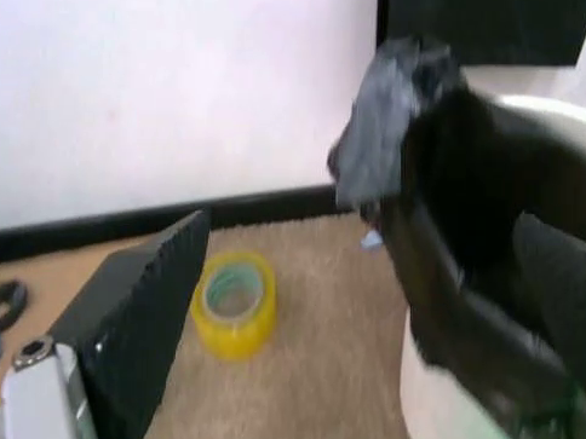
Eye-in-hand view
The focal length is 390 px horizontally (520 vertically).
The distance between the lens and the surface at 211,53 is 53.2cm.
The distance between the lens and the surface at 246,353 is 56.1cm.
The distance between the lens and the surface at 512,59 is 54.2cm.
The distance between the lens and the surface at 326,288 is 61.8cm.
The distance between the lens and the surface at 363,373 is 53.0cm.
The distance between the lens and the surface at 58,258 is 59.2cm.
